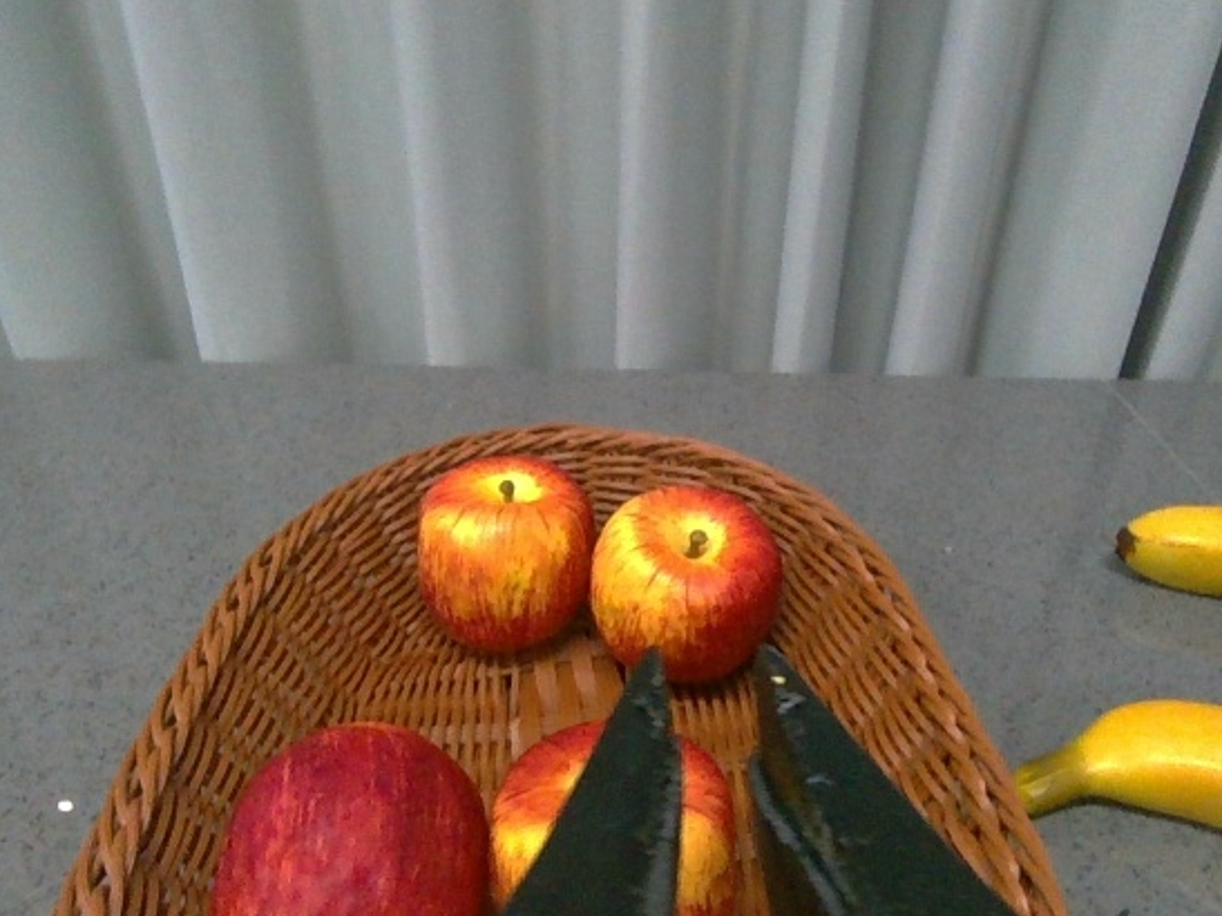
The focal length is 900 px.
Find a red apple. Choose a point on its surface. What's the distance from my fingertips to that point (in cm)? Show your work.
Where the fingertips would meet: pixel (688, 659), depth: about 10.2 cm
Red apple: pixel (506, 523), depth: about 32.9 cm
Forward = object depth - fingertip depth = 32.9 - 10.2 = 22.7 cm
Right of the fingertips: about -4.7 cm
Down from the fingertips: about -0.2 cm
Distance = sqrt(forward^2 + right^2 + down^2) = sqrt(22.7^2 + (-4.7)^2 + (-0.2)^2) = 23.2 cm
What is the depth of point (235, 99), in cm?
55.8
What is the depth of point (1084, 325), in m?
0.609
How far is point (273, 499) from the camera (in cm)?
48.5
